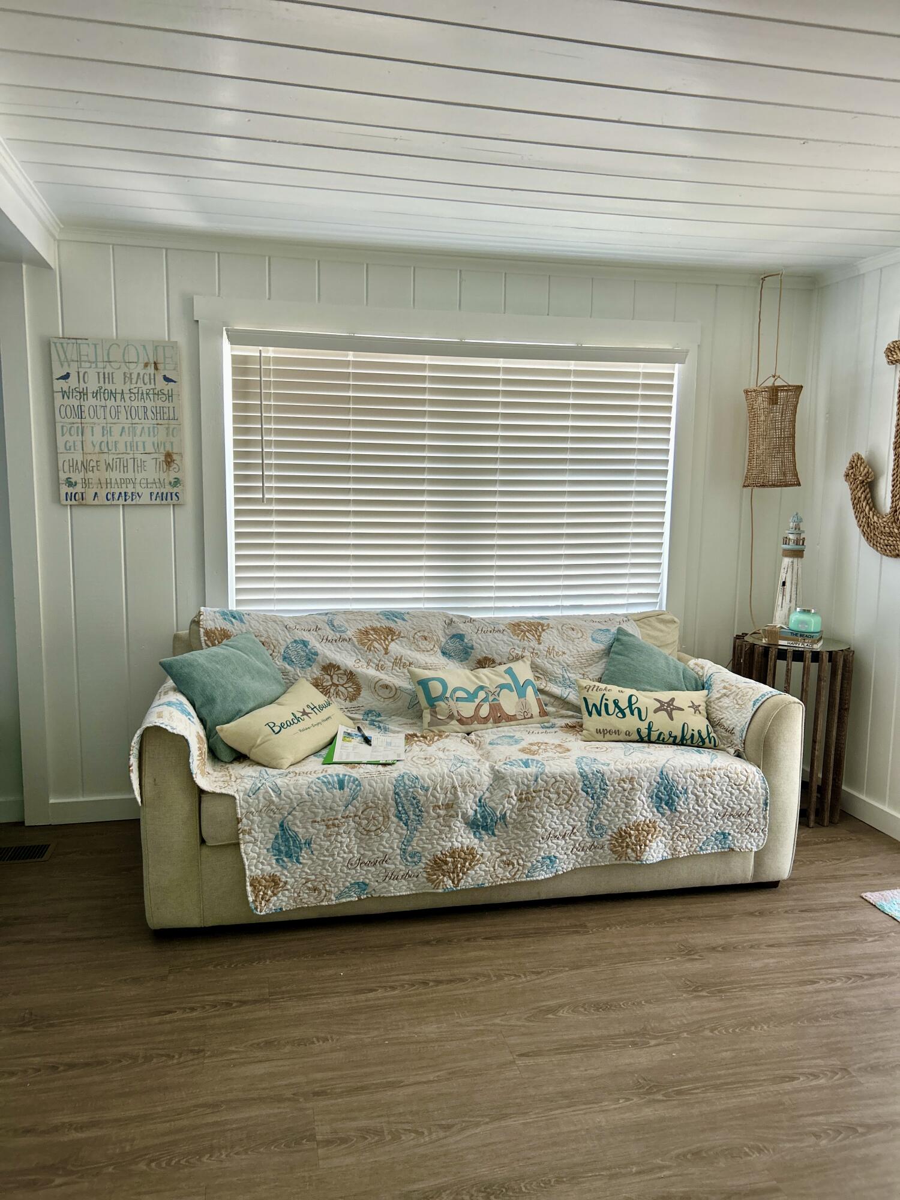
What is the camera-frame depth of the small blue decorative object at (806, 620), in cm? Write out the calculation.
Edge pixels: (788, 622), (821, 622)
Actual size across the view ≈ 13.3 cm
Apparent size = 821 − 788 = 33 px
Focal length ≈ 900 px
Depth = focal length × actual size / apparent size = 900 × 13.3 / 33 = 362.7 cm
